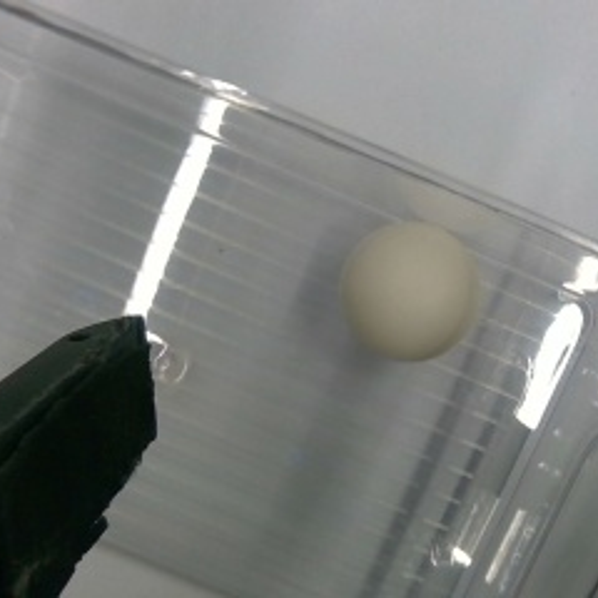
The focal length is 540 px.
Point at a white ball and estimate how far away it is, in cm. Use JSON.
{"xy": [409, 290], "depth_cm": 14.3}
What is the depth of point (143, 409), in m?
0.084
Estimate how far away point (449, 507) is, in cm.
19.5
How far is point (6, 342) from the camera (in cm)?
19.1
